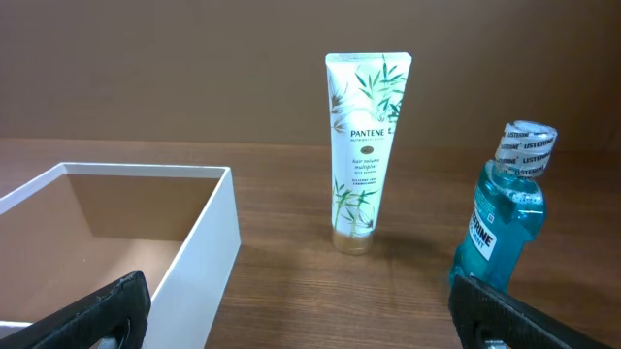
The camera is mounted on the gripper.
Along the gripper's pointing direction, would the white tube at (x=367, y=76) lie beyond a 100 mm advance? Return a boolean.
true
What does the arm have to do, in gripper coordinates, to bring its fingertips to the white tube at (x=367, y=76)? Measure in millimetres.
52 mm to the right, 35 mm up, 218 mm forward
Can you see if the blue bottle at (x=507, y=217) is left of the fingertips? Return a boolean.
false
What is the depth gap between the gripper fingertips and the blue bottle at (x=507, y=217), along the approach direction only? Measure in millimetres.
121 mm
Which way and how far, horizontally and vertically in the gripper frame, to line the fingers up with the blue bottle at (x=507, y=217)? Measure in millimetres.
144 mm to the right, 51 mm down
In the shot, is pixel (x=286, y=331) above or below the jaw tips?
below
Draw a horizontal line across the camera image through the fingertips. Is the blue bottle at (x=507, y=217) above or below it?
above
